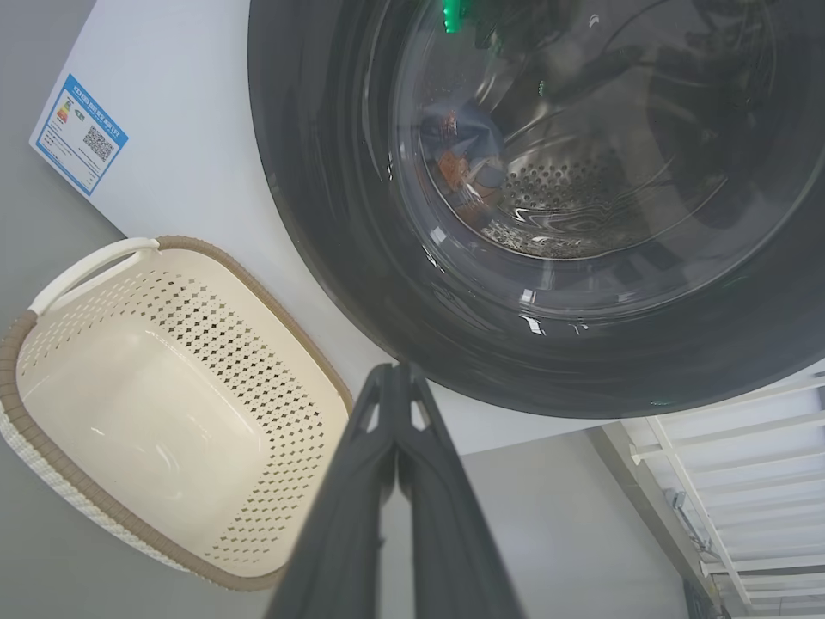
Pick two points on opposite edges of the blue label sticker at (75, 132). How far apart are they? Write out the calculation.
Actual size ≈ 7.1 cm
Opposite edges: (50, 108), (110, 165)
Size in the image = √((110 - 50)² + (165 - 108)²) = 83 px
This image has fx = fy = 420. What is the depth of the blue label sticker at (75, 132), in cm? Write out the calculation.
Distance from the camera = focal length · actual size / size in the image = 420 · 7.1 / 83 = 35.9 cm
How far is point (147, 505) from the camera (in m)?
0.394
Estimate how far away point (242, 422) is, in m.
0.506
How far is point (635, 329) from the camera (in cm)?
34.7
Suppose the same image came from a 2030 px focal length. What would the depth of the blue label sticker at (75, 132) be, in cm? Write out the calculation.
Distance from the camera = focal length · actual size / size in the image = 2030 · 7.1 / 83 = 173.7 cm
